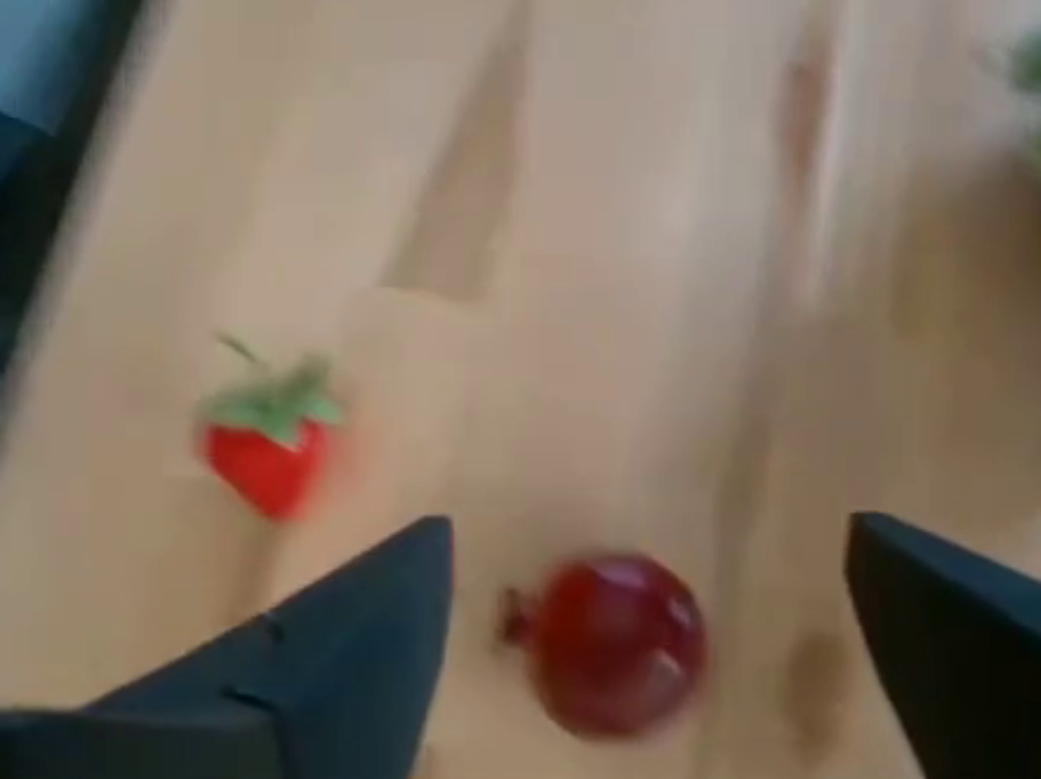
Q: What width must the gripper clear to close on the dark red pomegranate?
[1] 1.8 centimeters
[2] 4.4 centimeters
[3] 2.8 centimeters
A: 2
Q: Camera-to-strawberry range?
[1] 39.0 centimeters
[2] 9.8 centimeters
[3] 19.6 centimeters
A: 3
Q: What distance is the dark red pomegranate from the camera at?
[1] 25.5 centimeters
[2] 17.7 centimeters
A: 2
